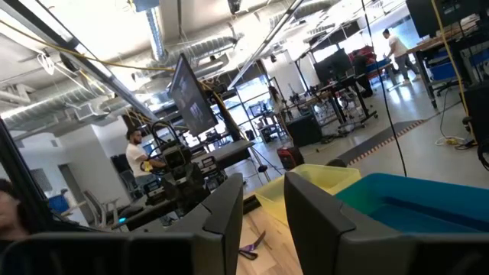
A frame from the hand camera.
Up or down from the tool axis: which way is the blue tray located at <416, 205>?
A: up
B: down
B
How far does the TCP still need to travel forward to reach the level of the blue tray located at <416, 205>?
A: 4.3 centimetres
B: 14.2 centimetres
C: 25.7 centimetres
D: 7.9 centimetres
C
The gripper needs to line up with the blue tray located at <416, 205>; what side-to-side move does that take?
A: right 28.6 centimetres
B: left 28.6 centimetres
A
